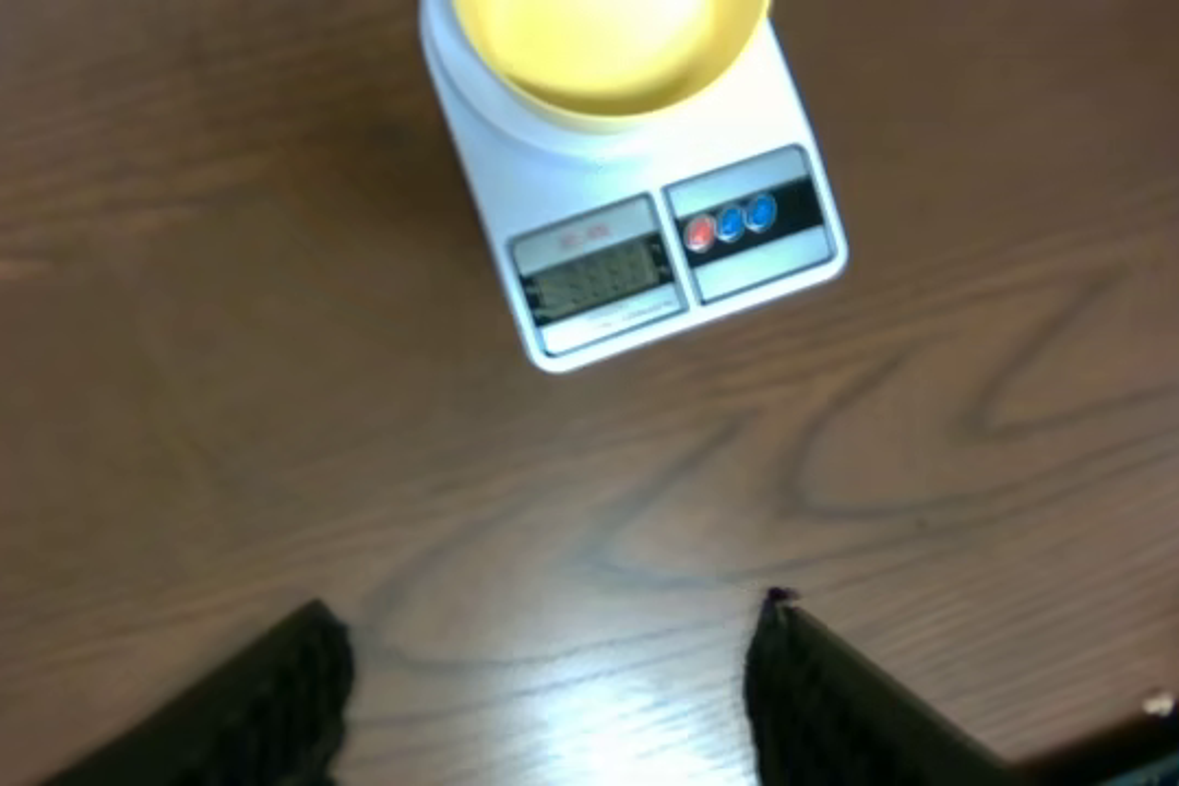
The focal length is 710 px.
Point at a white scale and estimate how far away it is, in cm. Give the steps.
Position in the image: (662, 225)
Edges: (474, 193), (794, 84)
Size in pixels = √((794 − 474)² + (193 − 84)²) = 338 px
Real size ≈ 15.2 cm
Distance from the camera = focal length × real size ÷ size in pixels = 710 × 15.2 ÷ 338 = 31.9 cm
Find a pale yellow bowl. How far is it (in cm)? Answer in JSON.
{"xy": [603, 62], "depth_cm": 29.4}
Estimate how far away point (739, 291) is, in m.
0.319
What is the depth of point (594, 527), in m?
0.327
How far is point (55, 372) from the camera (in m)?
0.324
